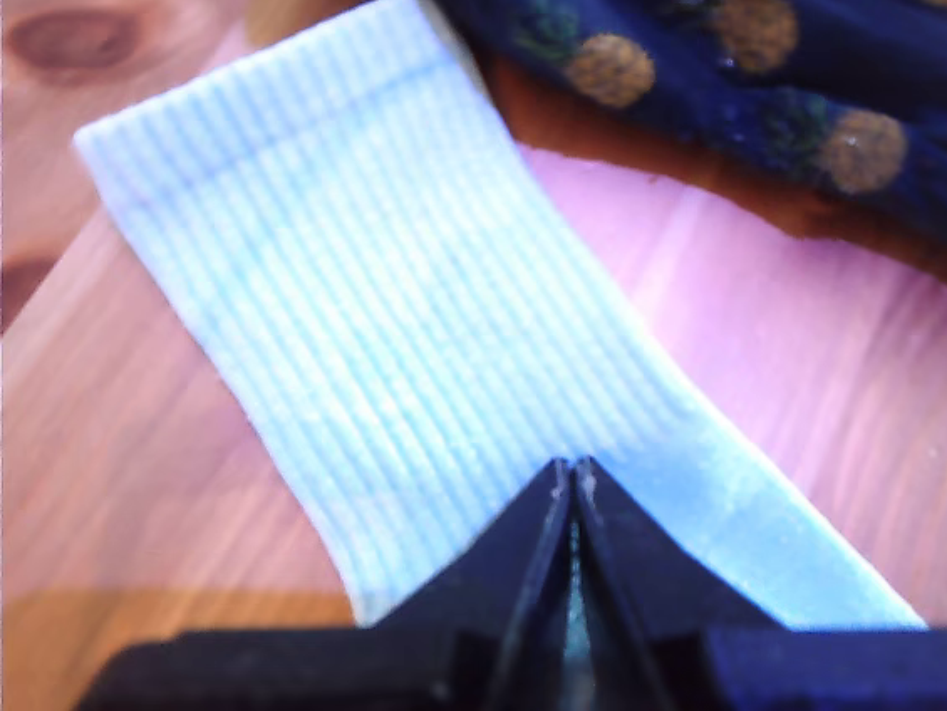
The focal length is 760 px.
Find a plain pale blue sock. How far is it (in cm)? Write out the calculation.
Location: (403, 324)
Edge pixels: (315, 525), (615, 286)
Apparent size = sqrt((615 - 315)^2 + (525 - 286)^2) = 384 px
Physical size: about 6.6 cm
Depth = focal length * physical size / apparent size = 760 * 6.6 / 384 = 13.1 cm
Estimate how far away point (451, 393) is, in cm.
13.3
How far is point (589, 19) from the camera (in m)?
0.125
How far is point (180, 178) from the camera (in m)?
0.136
